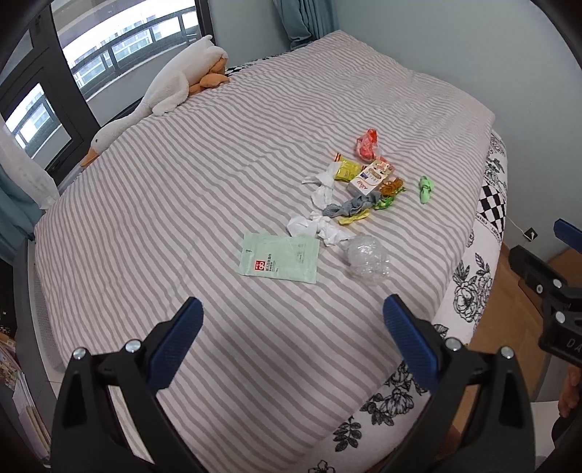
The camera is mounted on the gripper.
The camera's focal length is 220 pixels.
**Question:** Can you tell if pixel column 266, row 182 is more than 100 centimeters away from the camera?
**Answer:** No

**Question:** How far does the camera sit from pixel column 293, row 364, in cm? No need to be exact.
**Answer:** ~31 centimeters

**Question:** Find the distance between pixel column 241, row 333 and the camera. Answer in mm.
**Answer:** ~348 millimeters

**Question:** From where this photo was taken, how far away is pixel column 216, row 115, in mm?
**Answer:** ~647 millimeters

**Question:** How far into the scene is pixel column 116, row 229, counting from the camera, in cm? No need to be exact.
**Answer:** ~46 centimeters

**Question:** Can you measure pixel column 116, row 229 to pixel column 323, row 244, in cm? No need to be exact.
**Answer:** ~53 centimeters

